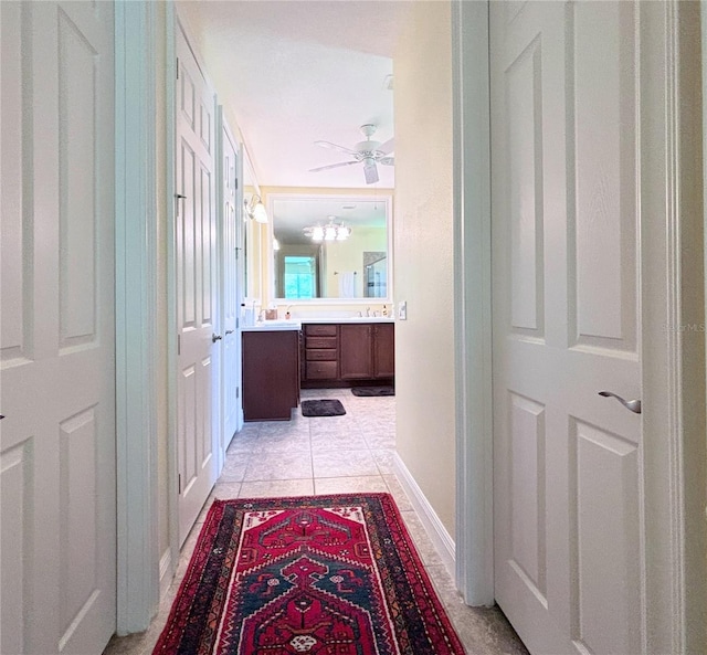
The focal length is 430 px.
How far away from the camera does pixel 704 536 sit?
667 mm

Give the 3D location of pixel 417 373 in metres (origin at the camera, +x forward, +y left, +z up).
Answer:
(2.05, -0.30, -0.22)

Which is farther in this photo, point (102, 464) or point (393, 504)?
point (393, 504)

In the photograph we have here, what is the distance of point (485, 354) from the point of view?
1.43 metres

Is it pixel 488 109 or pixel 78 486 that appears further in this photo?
pixel 488 109

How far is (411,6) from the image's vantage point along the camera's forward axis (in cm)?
205

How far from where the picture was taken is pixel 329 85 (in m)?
2.93

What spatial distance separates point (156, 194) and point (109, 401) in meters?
0.65

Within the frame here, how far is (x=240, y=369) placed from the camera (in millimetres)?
3580

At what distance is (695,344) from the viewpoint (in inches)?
26.2

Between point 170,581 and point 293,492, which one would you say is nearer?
point 170,581

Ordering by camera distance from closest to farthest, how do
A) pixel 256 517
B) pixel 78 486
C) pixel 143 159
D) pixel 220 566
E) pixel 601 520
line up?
pixel 601 520 < pixel 78 486 < pixel 143 159 < pixel 220 566 < pixel 256 517

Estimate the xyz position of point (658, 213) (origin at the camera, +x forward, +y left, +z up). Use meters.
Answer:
(0.72, -0.51, 0.19)

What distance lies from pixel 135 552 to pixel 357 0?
2.45m

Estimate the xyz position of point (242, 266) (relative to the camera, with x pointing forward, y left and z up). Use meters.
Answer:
(3.62, 0.93, 0.51)

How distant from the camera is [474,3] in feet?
4.55

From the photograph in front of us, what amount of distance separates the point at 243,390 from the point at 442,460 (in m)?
2.39

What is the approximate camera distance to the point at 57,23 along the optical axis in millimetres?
978

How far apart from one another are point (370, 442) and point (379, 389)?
208 cm

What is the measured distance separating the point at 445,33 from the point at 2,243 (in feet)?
5.14

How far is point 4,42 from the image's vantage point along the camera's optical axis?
810 millimetres

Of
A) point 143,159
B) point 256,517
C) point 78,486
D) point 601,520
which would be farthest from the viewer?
point 256,517

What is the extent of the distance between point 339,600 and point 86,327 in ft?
3.76
